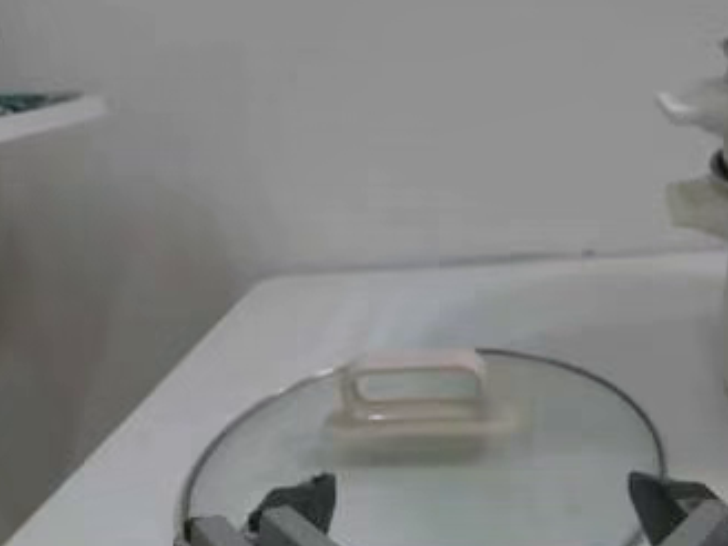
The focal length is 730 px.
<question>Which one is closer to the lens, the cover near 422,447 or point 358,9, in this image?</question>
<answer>the cover near 422,447</answer>
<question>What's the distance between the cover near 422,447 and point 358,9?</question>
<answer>45.9 cm</answer>
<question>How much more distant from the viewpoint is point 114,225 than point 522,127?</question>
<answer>12.6 cm</answer>
